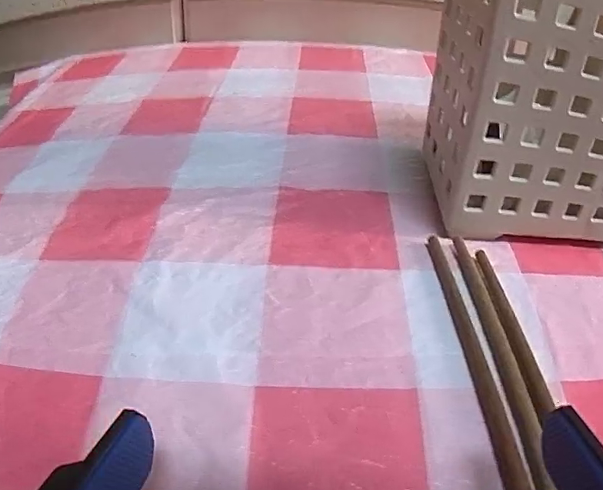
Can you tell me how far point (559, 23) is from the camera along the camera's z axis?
141mm

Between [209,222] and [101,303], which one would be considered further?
[209,222]

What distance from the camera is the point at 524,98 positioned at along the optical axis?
0.163 meters

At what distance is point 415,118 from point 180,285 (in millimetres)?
201

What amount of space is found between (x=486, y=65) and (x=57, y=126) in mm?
289

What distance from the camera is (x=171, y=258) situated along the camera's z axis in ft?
0.665

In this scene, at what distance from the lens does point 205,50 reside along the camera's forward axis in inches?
16.22

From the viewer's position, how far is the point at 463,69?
0.604 ft

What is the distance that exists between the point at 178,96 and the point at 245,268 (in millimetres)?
193

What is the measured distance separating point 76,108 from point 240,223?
0.206 m

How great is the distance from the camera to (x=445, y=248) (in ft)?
0.685

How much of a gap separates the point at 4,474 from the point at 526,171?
0.772 feet

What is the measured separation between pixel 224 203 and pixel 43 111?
0.712 ft

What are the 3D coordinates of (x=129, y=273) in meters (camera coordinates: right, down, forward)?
(-0.075, 0.011, 0.196)

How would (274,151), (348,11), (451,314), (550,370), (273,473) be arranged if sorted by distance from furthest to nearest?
1. (348,11)
2. (274,151)
3. (451,314)
4. (550,370)
5. (273,473)

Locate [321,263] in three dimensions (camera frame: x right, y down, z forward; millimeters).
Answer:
(9, 8, 202)

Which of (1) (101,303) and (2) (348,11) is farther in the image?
(2) (348,11)

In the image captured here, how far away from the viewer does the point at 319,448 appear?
0.139 meters

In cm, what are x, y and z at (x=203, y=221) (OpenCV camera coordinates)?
(-4.7, -1.2, 22.3)

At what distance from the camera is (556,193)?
0.191 meters

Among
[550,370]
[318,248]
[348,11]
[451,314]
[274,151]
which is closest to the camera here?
[550,370]

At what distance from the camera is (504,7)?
139mm

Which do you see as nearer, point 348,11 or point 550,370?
point 550,370
